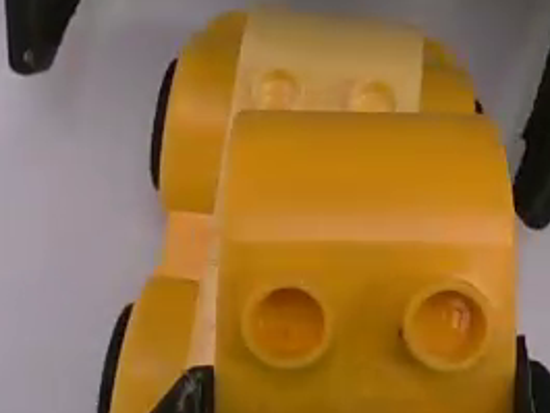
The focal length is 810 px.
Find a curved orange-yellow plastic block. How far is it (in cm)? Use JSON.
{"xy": [362, 283], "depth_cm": 8.4}
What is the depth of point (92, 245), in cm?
16.5
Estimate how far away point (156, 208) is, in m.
0.168
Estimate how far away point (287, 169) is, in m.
0.090
